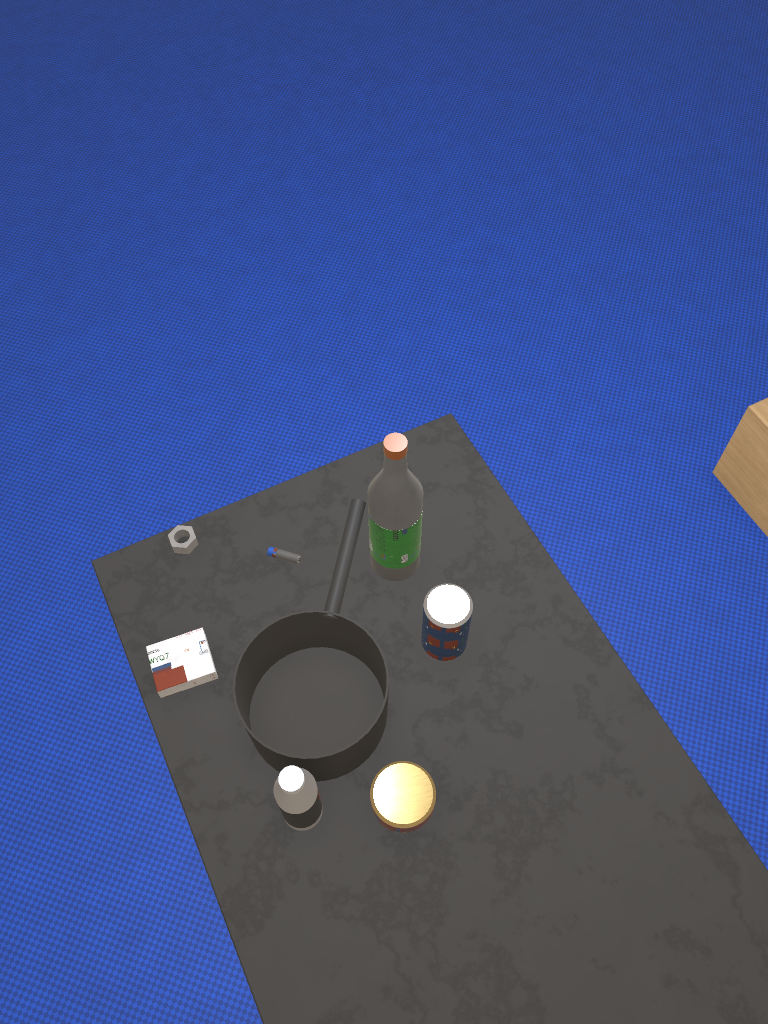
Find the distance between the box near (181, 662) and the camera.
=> I'd say 1.23 m.
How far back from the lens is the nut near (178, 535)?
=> 1.36 m, roughly.
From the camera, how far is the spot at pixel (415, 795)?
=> The camera is 1.12 m from the spot at pixel (415, 795).
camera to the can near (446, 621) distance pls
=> Somewhere near 1.16 m.
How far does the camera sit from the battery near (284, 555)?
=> About 1.33 m from the camera.
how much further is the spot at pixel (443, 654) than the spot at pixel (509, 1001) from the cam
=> Roughly 0.20 m farther from the camera.
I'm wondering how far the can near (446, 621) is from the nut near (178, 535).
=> Looks like 0.46 m.
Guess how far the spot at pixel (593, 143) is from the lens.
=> 3.03 m.
